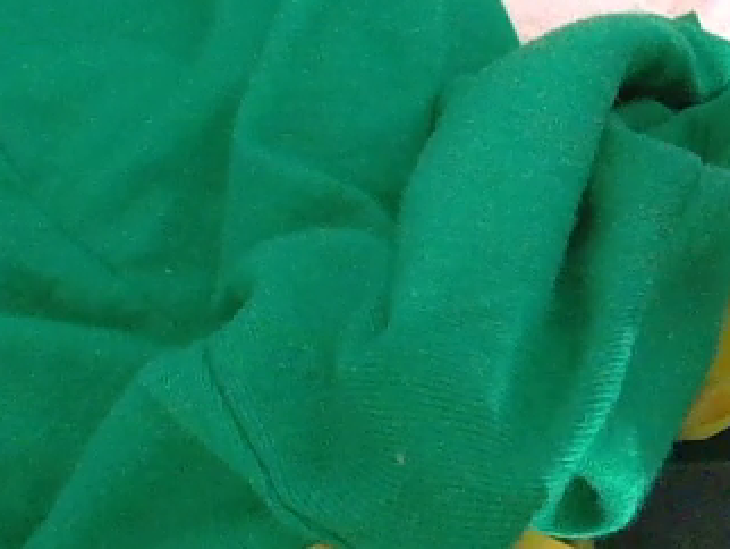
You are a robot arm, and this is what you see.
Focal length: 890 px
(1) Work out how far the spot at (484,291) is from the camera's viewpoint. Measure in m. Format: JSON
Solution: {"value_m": 0.090}
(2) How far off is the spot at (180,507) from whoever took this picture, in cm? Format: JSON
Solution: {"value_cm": 15.4}
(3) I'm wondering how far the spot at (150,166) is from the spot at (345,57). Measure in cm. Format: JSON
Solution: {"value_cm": 5.2}
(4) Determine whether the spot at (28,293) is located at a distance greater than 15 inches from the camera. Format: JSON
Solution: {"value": false}
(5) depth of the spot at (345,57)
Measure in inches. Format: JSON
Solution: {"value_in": 7.3}
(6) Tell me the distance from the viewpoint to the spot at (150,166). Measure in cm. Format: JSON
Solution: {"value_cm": 20.3}
